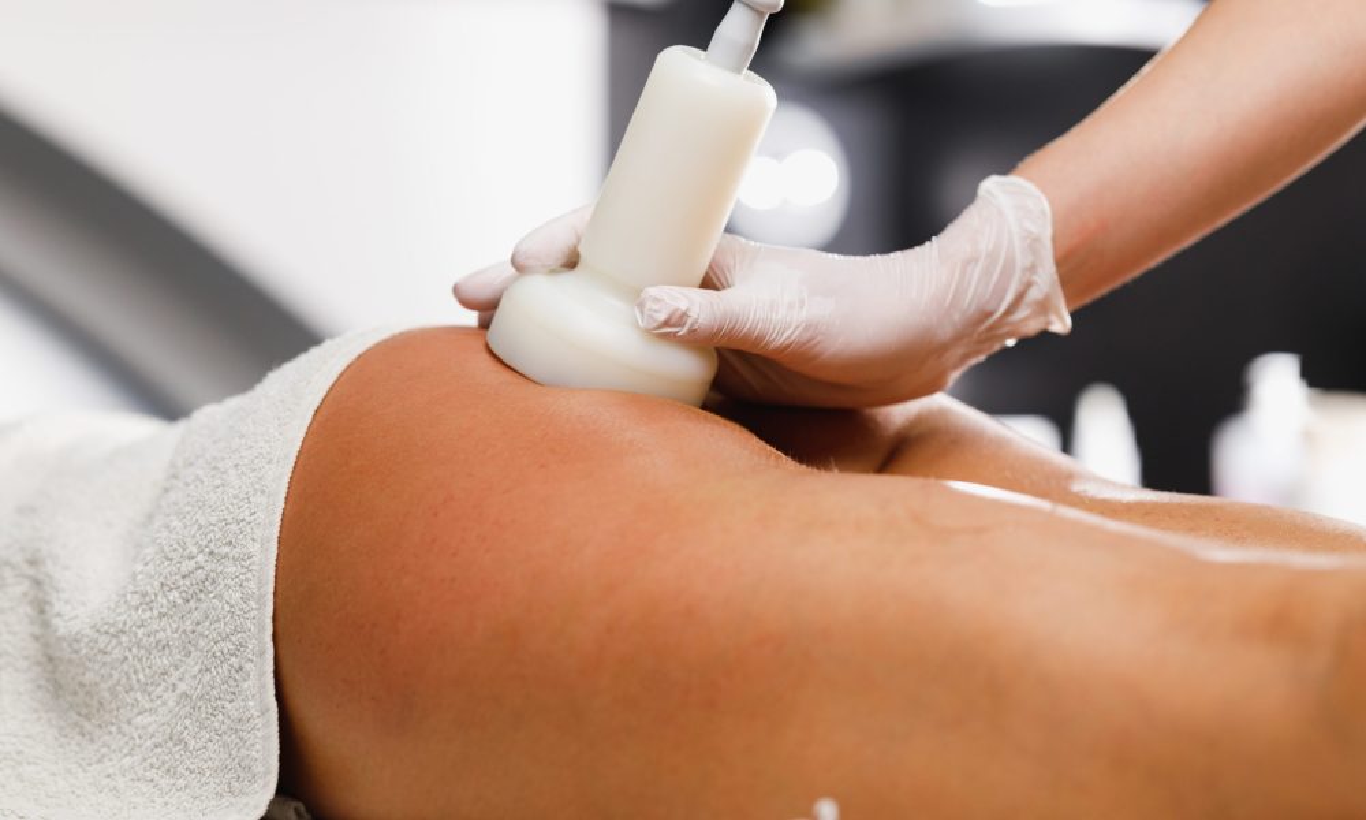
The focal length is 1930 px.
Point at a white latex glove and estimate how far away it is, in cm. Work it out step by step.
Pixel: (843, 302)
Opposite edges: (461, 302), (1062, 297)
Size in pixels = sqrt((1062 - 461)**2 + (302 - 297)**2) = 601 px
Real size ~ 22.1 cm
Distance = focal length * real size / size in pixels = 1930 * 22.1 / 601 = 71.0 cm
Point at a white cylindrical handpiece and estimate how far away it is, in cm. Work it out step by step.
Pixel: (644, 238)
Opposite edges: (567, 386), (731, 71)
Size in pixels = sqrt((731 - 567)**2 + (386 - 71)**2) = 355 px
Real size ~ 11.6 cm
Distance = focal length * real size / size in pixels = 1930 * 11.6 / 355 = 63.1 cm
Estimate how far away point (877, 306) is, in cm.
69.9
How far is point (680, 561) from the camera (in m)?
0.538
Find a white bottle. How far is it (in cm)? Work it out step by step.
Pixel: (1265, 436)
Opposite edges: (1250, 500), (1286, 353)
Size in pixels = sqrt((1286 - 1250)**2 + (500 - 353)**2) = 151 px
Real size ~ 12.0 cm
Distance = focal length * real size / size in pixels = 1930 * 12.0 / 151 = 153.4 cm
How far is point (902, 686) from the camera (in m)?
0.500
